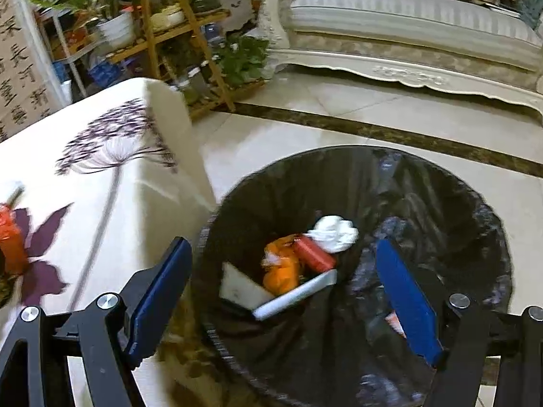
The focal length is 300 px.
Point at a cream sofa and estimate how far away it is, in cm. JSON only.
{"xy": [419, 15], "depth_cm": 108.0}
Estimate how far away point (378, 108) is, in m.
1.328
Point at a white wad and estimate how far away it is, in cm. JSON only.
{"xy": [335, 233], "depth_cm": 30.8}
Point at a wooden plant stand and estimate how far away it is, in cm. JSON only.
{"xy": [153, 39], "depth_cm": 102.4}
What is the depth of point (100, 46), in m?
1.154
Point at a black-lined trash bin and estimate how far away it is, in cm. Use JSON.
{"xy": [428, 192], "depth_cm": 29.2}
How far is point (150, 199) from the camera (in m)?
0.206
